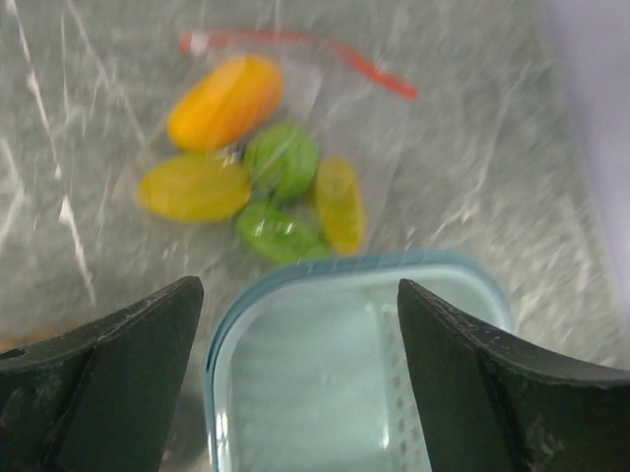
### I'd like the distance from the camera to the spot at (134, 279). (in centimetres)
About 35.4 centimetres from the camera.

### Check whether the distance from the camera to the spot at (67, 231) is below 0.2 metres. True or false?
false

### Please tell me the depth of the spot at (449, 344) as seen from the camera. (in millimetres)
About 95 millimetres.

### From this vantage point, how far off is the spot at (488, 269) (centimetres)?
The depth is 45.9 centimetres.

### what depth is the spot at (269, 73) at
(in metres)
I'd say 0.350 metres.

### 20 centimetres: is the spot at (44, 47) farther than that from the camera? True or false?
true

